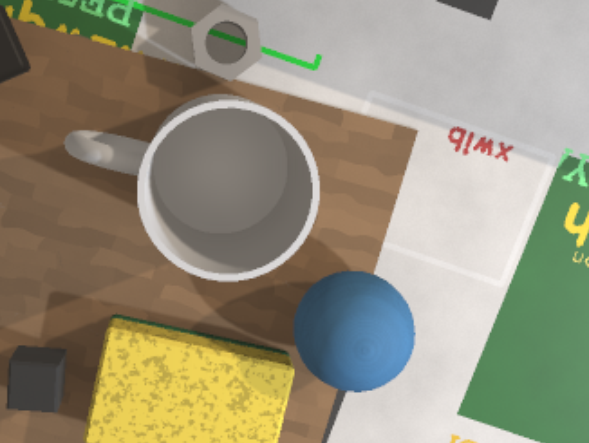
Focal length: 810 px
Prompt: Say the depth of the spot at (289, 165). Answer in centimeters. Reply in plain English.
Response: Seen from the camera, the spot at (289, 165) lies at a depth of 40.3 centimetres.

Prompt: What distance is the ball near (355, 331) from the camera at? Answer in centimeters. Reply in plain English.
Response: The ball near (355, 331) appears at a camera distance of 37.8 centimetres.

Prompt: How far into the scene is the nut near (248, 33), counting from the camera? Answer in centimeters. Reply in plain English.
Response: The nut near (248, 33) has a depth from the camera of 38.6 centimetres.

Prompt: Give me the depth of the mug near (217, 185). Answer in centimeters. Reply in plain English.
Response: In camera coordinates, the mug near (217, 185) has a depth of 41.0 centimetres.

